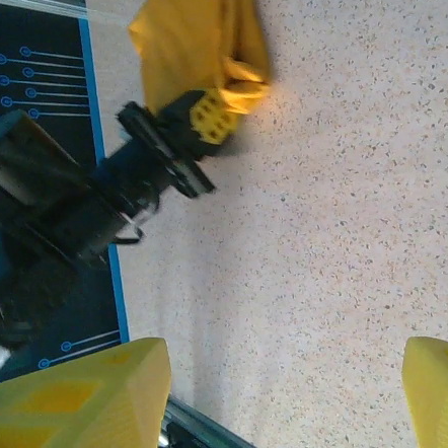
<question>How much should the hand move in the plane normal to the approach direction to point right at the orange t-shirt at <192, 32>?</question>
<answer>9.5 centimeters left, 5.5 centimeters up</answer>
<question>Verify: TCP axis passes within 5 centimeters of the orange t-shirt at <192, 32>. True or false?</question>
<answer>false</answer>
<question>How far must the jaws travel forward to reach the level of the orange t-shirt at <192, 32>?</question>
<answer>about 38.4 centimeters</answer>
